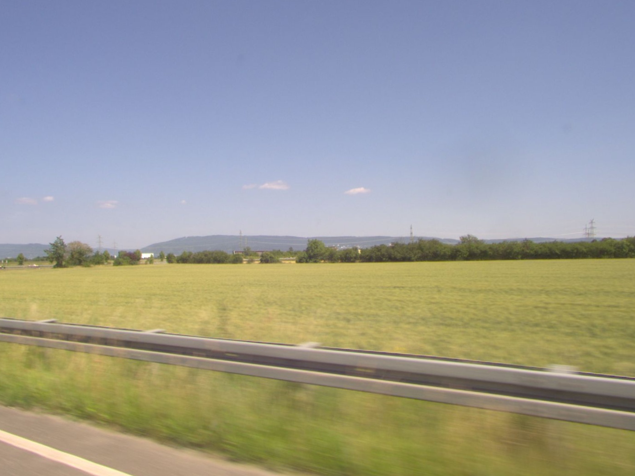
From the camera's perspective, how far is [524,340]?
12.7 meters

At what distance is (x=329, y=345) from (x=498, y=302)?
14.7 m

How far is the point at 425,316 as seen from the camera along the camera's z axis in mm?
18148

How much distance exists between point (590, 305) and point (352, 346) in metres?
14.9

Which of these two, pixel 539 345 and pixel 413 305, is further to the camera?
pixel 413 305

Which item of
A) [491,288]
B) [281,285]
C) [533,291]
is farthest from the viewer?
[281,285]

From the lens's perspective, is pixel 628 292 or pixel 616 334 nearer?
pixel 616 334

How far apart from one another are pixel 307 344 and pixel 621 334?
9829 millimetres

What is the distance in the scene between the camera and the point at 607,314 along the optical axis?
17.8m

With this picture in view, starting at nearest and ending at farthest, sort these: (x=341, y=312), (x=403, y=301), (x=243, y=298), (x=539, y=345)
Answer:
(x=539, y=345)
(x=341, y=312)
(x=403, y=301)
(x=243, y=298)

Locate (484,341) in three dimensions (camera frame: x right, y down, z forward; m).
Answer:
(4.25, 2.57, 11.79)

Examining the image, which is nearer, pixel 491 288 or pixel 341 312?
pixel 341 312

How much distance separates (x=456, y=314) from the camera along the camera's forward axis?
1839 centimetres

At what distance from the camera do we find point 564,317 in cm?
1752

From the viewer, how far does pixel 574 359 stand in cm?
988

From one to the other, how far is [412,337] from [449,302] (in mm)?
11383

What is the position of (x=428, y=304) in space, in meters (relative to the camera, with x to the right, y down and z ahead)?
(5.45, 3.19, 22.70)

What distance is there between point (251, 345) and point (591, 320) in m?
12.7

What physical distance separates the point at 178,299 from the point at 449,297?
15512 mm

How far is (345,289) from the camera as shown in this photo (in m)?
31.9

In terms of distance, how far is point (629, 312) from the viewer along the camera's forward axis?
61.9ft

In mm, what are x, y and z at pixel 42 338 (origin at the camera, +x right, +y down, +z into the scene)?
(-3464, 1217, 5354)

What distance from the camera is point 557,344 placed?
1210cm
